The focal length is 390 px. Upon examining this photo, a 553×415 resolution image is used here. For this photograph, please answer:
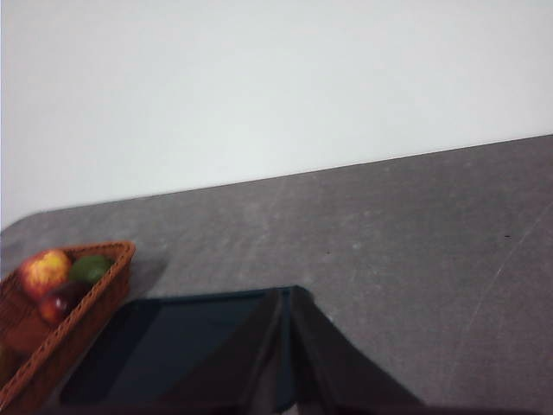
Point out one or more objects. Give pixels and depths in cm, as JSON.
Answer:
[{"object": "plate", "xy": [173, 341], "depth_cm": 45.8}]

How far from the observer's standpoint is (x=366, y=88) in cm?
70.2

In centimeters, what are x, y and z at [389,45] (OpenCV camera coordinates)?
(17.9, -27.3, 66.3)

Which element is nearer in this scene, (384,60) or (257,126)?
(384,60)

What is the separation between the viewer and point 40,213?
3.163 ft

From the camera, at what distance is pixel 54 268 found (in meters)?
0.554

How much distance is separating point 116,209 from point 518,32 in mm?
834

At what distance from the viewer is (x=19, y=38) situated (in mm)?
763

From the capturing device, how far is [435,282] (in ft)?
1.460

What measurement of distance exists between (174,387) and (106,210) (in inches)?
34.93

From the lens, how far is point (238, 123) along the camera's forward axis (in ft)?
2.550

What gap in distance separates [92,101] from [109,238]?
11.46 inches

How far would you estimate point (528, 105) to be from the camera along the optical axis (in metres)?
0.671

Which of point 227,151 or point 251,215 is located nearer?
point 251,215

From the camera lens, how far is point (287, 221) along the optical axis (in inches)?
25.33

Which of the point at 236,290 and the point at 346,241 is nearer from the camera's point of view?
the point at 236,290

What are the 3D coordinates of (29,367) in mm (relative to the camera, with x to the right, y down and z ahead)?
(-255, 162, 391)

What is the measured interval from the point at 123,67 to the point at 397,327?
686 mm
